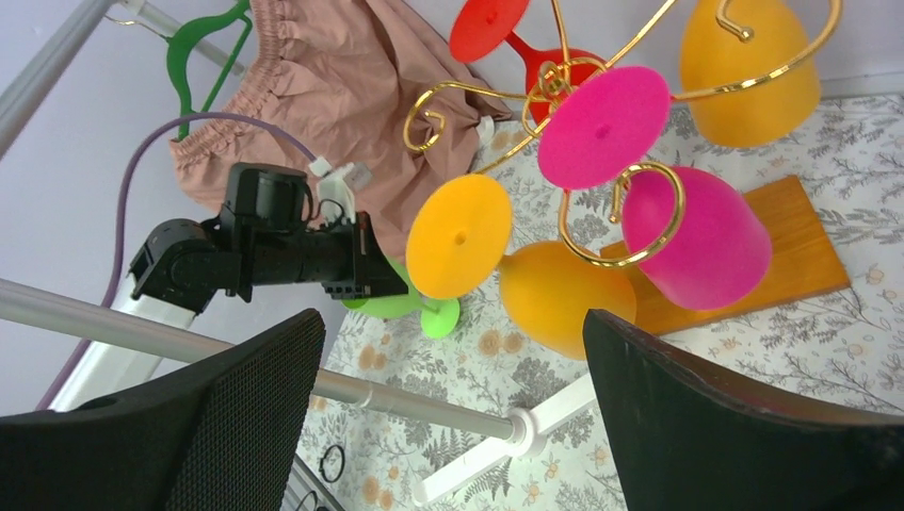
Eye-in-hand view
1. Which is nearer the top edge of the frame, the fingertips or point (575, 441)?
the fingertips
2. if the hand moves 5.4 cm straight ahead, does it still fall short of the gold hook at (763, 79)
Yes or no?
yes
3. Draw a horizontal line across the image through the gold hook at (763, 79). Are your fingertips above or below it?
below
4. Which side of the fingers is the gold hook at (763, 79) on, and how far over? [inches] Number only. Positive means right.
5.3
